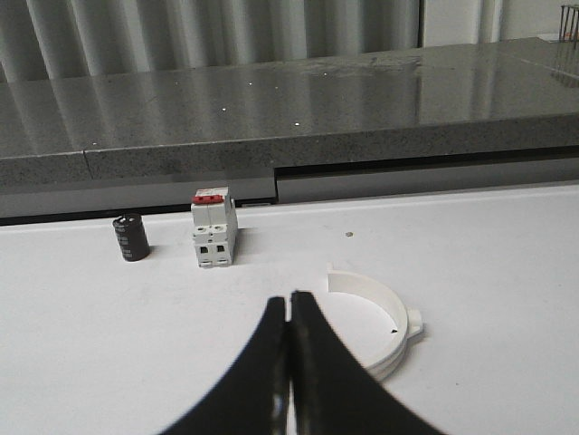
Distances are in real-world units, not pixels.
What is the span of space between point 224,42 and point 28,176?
0.661 meters

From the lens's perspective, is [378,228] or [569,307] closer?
[569,307]

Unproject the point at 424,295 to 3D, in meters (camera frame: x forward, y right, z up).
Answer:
(0.406, 0.125, -0.081)

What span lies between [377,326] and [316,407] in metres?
0.323

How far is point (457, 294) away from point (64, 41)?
3.565ft

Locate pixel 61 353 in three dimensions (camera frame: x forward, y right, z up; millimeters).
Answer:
(378, -190, -123)

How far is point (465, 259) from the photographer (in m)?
0.450

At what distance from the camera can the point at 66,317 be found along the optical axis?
1.383 ft

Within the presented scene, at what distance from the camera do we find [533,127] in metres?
0.526

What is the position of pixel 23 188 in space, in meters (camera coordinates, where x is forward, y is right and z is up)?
(0.584, -0.342, 0.023)

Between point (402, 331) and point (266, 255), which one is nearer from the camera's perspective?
point (402, 331)

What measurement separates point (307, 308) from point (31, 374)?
0.349 meters

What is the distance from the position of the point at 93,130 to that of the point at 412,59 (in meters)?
0.645

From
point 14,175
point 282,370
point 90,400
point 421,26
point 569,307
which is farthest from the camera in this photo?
point 421,26

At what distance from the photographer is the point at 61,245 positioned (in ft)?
1.794

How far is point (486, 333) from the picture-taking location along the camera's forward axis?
35.9 centimetres

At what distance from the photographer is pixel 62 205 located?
0.597 metres

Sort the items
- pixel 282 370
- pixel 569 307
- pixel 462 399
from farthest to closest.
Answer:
1. pixel 569 307
2. pixel 462 399
3. pixel 282 370

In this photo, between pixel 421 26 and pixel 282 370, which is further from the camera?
pixel 421 26

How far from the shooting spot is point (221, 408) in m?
0.067

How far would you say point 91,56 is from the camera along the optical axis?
108.1cm

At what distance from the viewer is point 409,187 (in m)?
0.586

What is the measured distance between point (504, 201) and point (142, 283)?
1.424 ft
